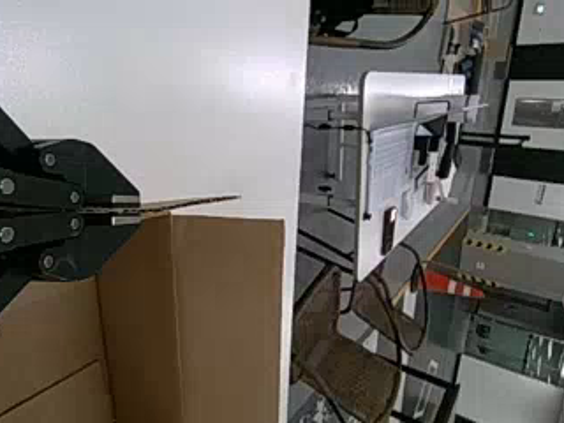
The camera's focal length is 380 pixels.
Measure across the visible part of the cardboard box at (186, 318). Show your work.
Physical span ~ 15.0 cm
Edges: (103, 318), (281, 318)
Span in pixels = 281 - 103 = 178 px
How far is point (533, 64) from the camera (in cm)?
714.8
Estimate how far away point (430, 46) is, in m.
3.825
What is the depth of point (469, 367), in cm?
805.6
